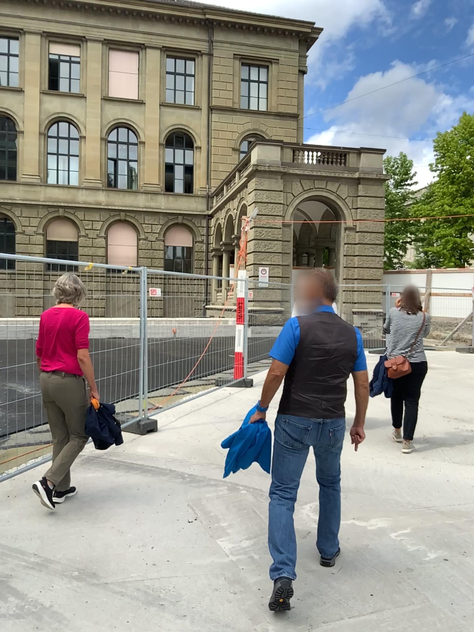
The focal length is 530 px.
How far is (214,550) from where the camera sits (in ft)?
10.8

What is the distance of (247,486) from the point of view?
14.3ft

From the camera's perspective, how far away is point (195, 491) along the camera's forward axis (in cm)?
425

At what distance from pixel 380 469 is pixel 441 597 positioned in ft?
6.61

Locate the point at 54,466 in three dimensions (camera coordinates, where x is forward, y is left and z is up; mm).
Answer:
(3984, 1387, -1151)

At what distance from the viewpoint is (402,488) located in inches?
168

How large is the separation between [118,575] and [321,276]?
2.06 meters

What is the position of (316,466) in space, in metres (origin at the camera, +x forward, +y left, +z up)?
(2.98, -0.44, -0.86)

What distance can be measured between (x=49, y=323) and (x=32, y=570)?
1705mm

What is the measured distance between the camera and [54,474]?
3.97m

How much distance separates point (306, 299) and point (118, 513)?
7.21ft

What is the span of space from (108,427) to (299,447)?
179 cm

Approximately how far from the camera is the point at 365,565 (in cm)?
309

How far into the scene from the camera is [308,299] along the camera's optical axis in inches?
115

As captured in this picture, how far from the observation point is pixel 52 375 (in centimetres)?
402

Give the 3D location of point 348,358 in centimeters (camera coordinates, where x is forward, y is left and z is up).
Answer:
(283, -59, -24)

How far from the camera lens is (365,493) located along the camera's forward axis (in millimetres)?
4180

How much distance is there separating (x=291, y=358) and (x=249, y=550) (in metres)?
1.34
